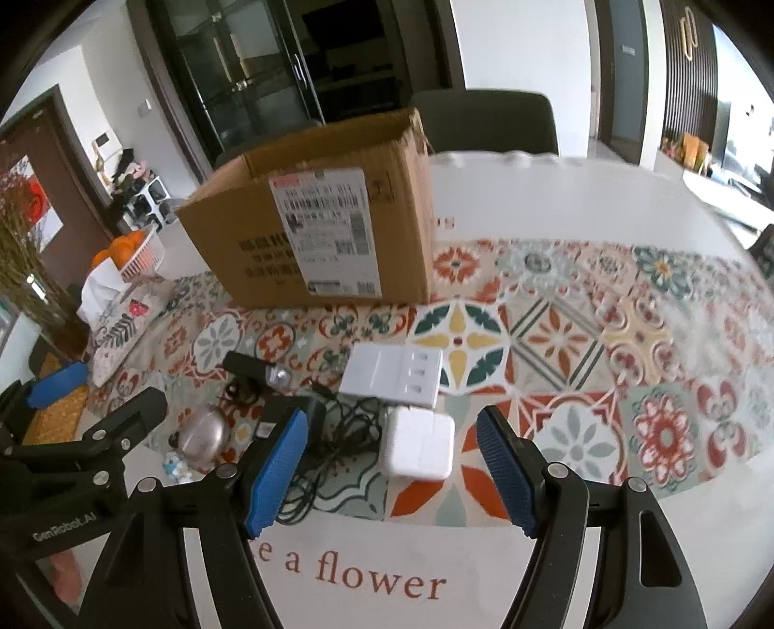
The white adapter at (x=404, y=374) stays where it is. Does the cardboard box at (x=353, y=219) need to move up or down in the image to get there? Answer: down
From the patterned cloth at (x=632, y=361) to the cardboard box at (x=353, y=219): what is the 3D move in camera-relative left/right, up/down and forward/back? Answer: left: 24.4 centimetres, up: 11.1 centimetres, forward: 1.2 centimetres
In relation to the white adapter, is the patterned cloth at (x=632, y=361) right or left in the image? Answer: right
